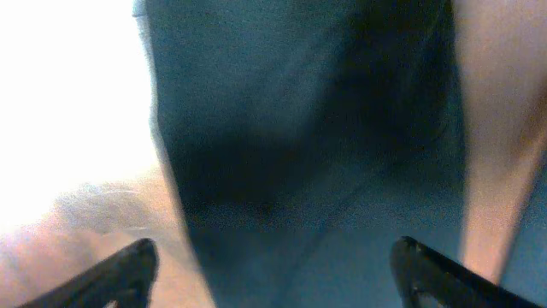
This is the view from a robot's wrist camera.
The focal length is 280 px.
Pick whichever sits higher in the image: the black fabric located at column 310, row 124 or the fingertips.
The black fabric located at column 310, row 124 is higher in the image.
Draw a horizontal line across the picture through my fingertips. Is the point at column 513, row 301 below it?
Yes.
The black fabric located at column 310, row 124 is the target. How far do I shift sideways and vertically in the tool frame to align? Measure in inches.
Shift 0.6 inches right and 1.2 inches up.
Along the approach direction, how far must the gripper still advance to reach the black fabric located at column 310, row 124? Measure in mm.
About 43 millimeters along the axis.
